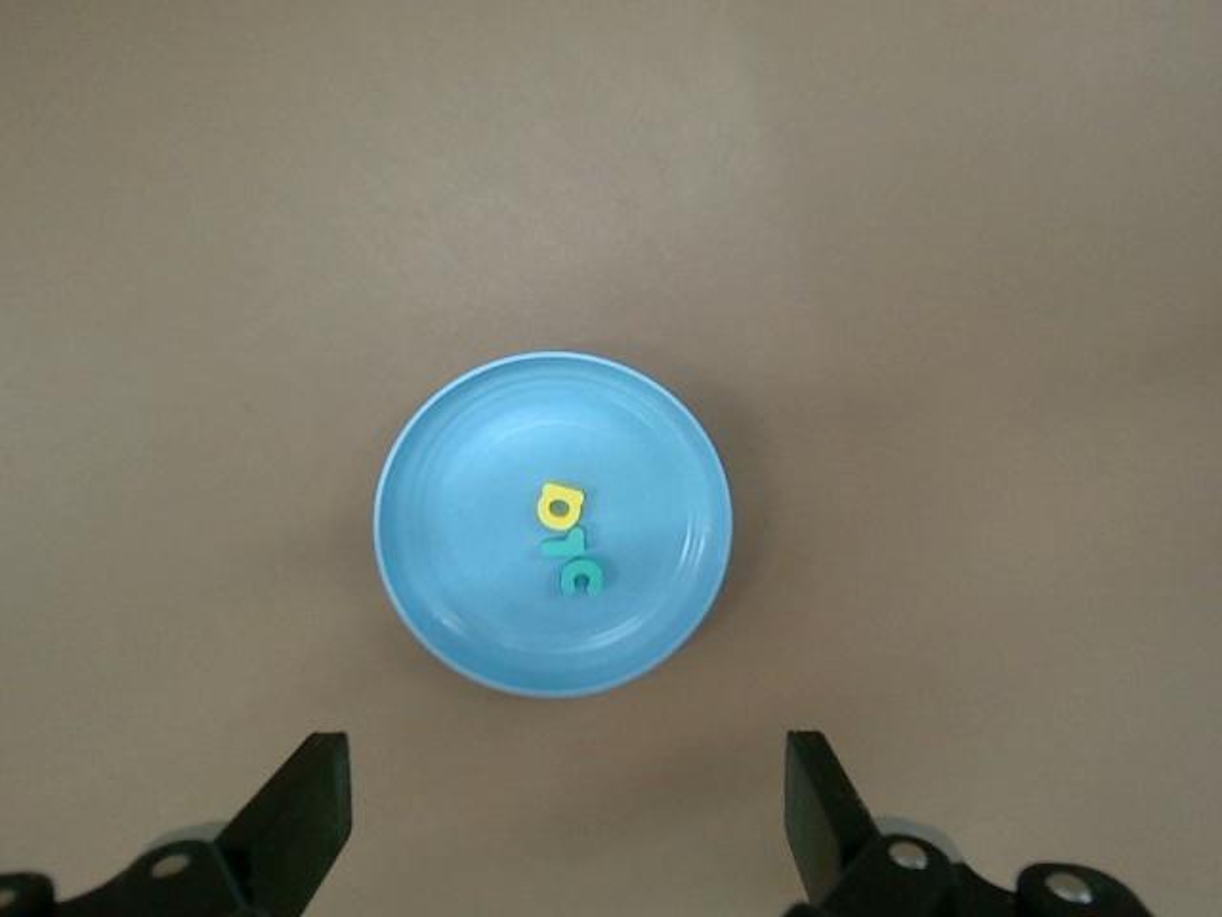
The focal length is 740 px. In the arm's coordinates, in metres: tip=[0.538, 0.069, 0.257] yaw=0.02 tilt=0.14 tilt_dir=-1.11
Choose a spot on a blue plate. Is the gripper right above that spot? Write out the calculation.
Blue plate: pixel (527, 421)
Spot straight below the gripper: (570, 476)
Offset right in the picture ≈ -0.023 m
Offset up in the picture ≈ 0.032 m
Picture right, in the arm's axes = (cos(yaw), sin(yaw)) = (cos(0.02), sin(0.02)) = (1.000, 0.020)
Picture up, in the arm's axes = (-sin(yaw), cos(yaw)) = (-0.020, 1.000)
Move = offset right * picture right + offset up * picture up = -0.023 * (1.000, 0.020) + 0.032 * (-0.020, 1.000) = (-0.024, 0.032) m
New position = tip + move = (0.538, 0.069) + (-0.024, 0.032) = (0.514, 0.101) m
Distance to move = sqrt((-0.024)^2 + 0.032^2) = 0.040 m
Lined up (within 0.02 m)? 0.040 >= 0.02, so no
